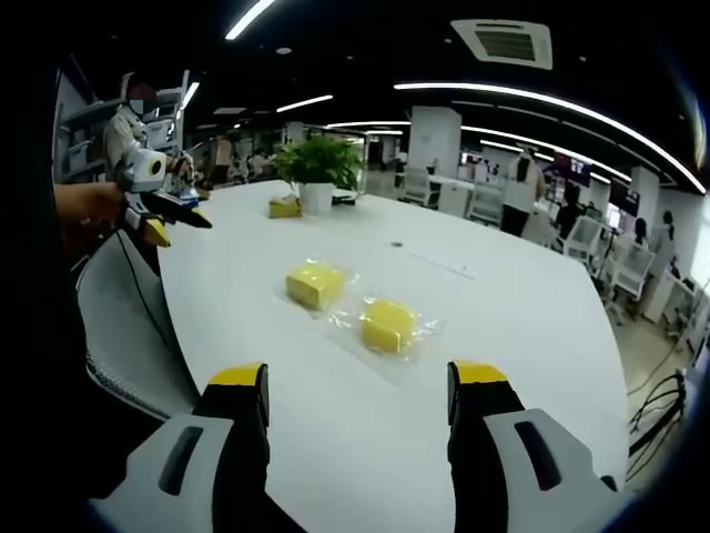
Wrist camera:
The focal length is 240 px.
If a waterline drawn on the image rose steadily from its bottom edge, which of the potted plant or the yellow block at pixel (x=388, y=328) would it reach last? -> The potted plant.
Would a depth camera at this viewpoint give the yellow block at pixel (x=388, y=328) a lesser depth reading than the potted plant? -> Yes.
If the photo is rotated 90 degrees clockwise, which ends up farther left: the yellow block at pixel (x=388, y=328) or the potted plant? -> The yellow block.
